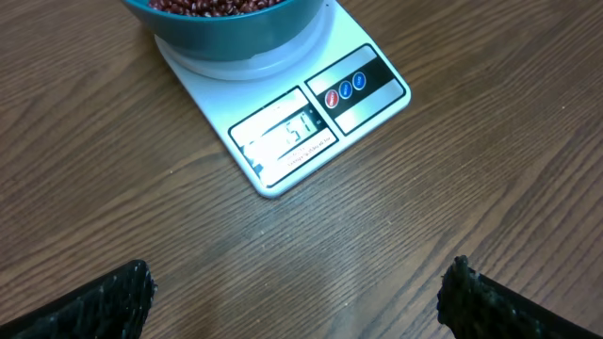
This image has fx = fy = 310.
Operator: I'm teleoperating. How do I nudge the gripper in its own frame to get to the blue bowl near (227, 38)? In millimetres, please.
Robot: 45 millimetres left; 63 millimetres up; 129 millimetres forward
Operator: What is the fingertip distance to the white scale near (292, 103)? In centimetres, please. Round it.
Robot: 17 centimetres
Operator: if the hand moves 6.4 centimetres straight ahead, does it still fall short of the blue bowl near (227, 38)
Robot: yep
